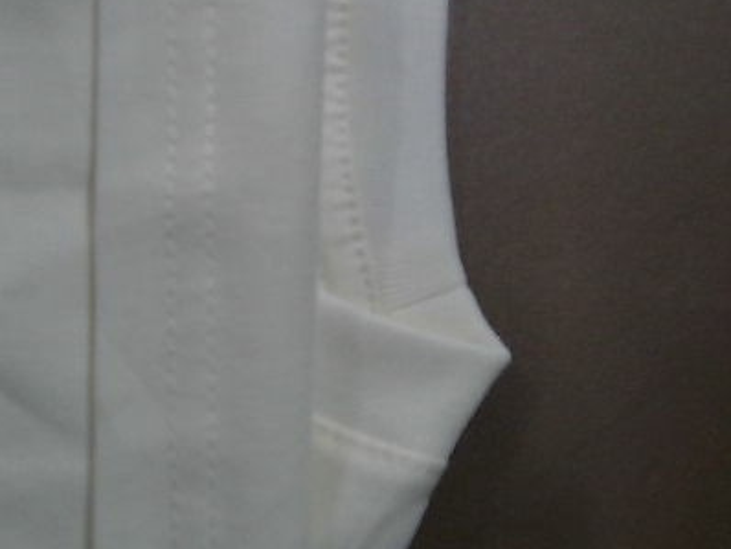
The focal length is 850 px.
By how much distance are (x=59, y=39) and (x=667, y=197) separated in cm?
11.2

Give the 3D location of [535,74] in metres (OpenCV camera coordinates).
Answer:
(0.031, -0.036, 0.159)

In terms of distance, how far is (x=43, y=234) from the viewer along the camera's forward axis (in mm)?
135

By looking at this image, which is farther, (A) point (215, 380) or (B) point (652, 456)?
(B) point (652, 456)

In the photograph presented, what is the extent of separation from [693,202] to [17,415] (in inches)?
5.01

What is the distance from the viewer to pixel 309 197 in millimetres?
145

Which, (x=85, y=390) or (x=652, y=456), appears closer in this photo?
(x=85, y=390)

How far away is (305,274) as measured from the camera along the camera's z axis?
5.65 inches

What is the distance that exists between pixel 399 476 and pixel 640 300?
0.056m

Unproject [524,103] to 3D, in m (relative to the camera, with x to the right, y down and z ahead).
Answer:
(0.028, -0.031, 0.159)

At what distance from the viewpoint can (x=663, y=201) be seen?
16.4 cm

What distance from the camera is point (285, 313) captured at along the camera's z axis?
14.2 cm

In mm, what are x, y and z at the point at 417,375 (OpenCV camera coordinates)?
(9, 17, 147)

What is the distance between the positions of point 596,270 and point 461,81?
4.2 cm

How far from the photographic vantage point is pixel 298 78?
0.477 feet

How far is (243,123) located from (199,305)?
0.103 feet

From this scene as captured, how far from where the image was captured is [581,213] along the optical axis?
16.0 cm

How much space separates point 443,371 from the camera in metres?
0.148

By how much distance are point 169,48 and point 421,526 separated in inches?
3.65

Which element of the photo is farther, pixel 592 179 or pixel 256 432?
pixel 592 179

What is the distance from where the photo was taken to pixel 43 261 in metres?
0.135
